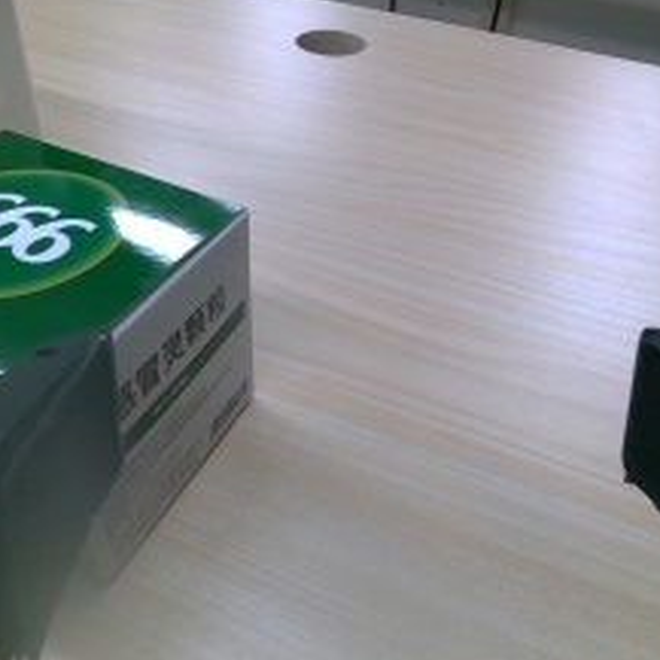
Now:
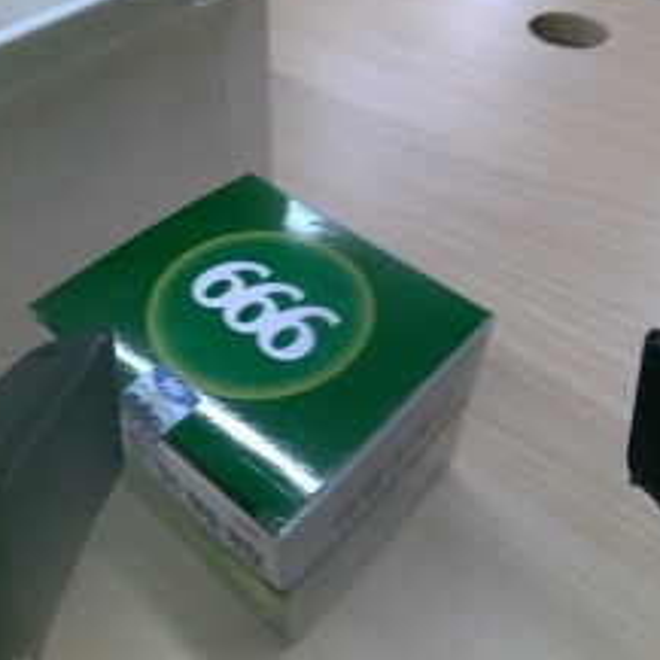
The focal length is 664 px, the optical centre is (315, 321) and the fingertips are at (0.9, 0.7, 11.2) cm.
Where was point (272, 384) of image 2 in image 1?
[25, 283]
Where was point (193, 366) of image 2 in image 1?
out of view
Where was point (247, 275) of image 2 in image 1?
[1, 203]
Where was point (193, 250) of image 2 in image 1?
out of view
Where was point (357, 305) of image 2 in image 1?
[113, 214]
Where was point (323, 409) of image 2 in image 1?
[79, 295]
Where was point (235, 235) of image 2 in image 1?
out of view
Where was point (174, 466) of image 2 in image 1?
out of view
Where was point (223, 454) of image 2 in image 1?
out of view
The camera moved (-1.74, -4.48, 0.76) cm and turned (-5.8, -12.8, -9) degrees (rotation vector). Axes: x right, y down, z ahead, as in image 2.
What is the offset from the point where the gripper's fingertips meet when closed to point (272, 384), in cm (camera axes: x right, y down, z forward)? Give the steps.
Match in image 1: (25, 283)
Lens distortion: small
Corrected for the turn = (25, 283) rotated by (5.8, 12.8, 9) degrees = (199, 188)
Shift in y = 188 − 384 = -196 px
Pixels from centre = 188 − 321 = -133 px
Depth = (focal length × move down − pixels from centre × move ahead) ÷ shift = (664 × (-4.48) − (-133) × 0.76) ÷ (-196) = (-2974.72 − (-101.08)) ÷ (-196) = -2873.64 ÷ (-196) = 14.7 cm
Right of the camera = (x − centre x) × depth ÷ focal length = (272 − 315) × 14.7 ÷ 664 = -1.0 cm
Down from the camera = (y − centre y) × depth ÷ focal length = (384 − 321) × 14.7 ÷ 664 = 1.4 cm
From the fingertips = (right, down, depth) − fingertips = (-1.0, 1.4, 14.7) − (0.9, 0.7, 11.2) = (-1.9, 0.7, 3.5) cm
Between the fingers? no
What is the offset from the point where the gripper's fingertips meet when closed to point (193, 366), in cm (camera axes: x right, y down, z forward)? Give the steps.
Match in image 1: out of view, so can't triangulate
Depth by eye ≈ 15.0 cm
Right of the camera = (x − centre x) × depth ÷ focal length = (193 − 315) × 15.0 ÷ 664 = -2.8 cm
Down from the camera = (y − centre y) × depth ÷ focal length = (366 − 321) × 15.0 ÷ 664 = 1.0 cm
From the fingertips = (right, down, depth) − fingertips = (-2.8, 1.0, 15.0) − (0.9, 0.7, 11.2) = (-3.7, 0.3, 3.8) cm
Between the fingers? no
